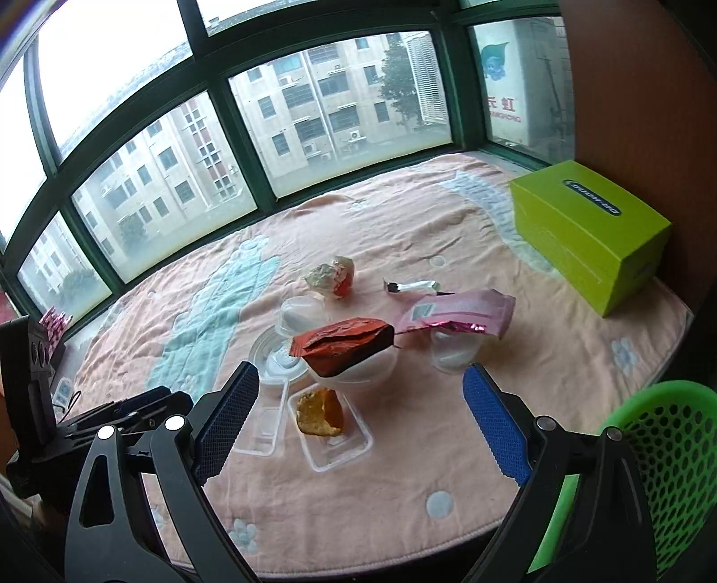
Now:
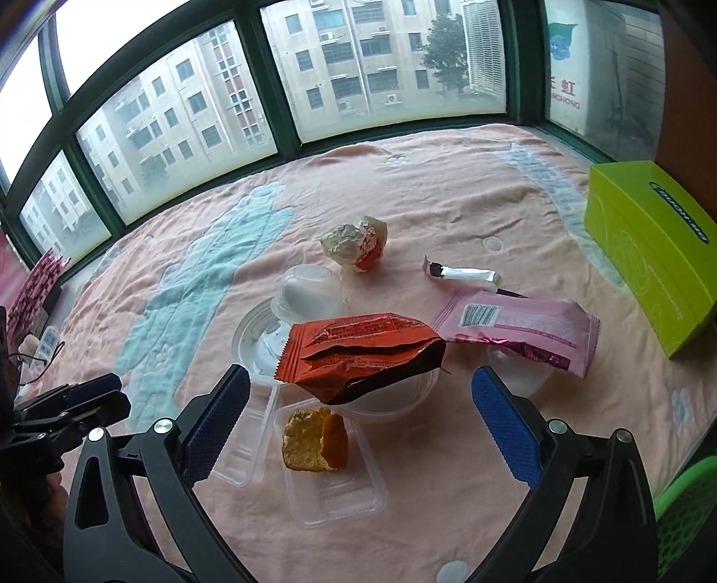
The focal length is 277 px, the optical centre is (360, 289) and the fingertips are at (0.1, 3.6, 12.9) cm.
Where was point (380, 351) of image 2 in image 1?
[352, 337]
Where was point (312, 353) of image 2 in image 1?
[309, 344]
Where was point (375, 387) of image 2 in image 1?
[353, 362]
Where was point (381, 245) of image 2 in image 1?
[350, 276]
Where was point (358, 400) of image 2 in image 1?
[343, 373]
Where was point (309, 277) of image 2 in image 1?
[301, 304]
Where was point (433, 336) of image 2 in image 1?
[384, 324]
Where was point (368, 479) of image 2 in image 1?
[359, 432]
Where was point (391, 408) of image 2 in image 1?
[367, 377]
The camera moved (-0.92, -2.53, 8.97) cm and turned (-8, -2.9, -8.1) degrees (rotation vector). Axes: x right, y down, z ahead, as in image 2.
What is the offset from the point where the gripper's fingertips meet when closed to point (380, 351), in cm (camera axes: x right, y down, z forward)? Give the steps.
Match in image 1: (352, 337)
Lens distortion: small
Without the rotation = (352, 337) rotated by (8, 2.9, 8.1) degrees = (362, 297)
Parallax in y = 297 − 351 = -54 px
Pixels from centre = 297 − 289 = 8 px
Depth = (focal length × move down − pixels from centre × move ahead) ÷ parallax = (277 × (-2.53) − 8 × 8.97) ÷ (-54) = (-700.81 − 71.76) ÷ (-54) = -772.57 ÷ (-54) = 14.3 cm
Right of the camera = (x − centre x) × depth ÷ focal length = (380 − 360) × 14.3 ÷ 277 = 1.0 cm
Down from the camera = (y − centre y) × depth ÷ focal length = (351 − 289) × 14.3 ÷ 277 = 3.2 cm
Offset = (right, down, depth) − fingertips = (1.0, 3.2, 14.3) − (0.1, 3.6, 12.9) = (0.9, -0.4, 1.4) cm
Would the fingertips close on that exact spot? maybe
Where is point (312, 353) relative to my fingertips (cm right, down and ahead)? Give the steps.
Match in image 1: (309, 344)
Lens distortion: small
Without the rotation = (309, 344) rotated by (8, 2.9, 8.1) degrees = (320, 298)
Parallax in y = 298 − 353 = -55 px
Pixels from centre = 298 − 289 = 9 px
Depth = (focal length × move down − pixels from centre × move ahead) ÷ parallax = (277 × (-2.53) − 9 × 8.97) ÷ (-55) = (-700.81 − 80.73) ÷ (-55) = -781.54 ÷ (-55) = 14.2 cm
Right of the camera ≈ -2.6 cm
Down from the camera ≈ 3.4 cm
Offset = (right, down, depth) − fingertips = (-2.6, 3.4, 14.2) − (0.1, 3.6, 12.9) = (-2.7, -0.2, 1.3) cm
Would the fingertips close on that exact spot? maybe
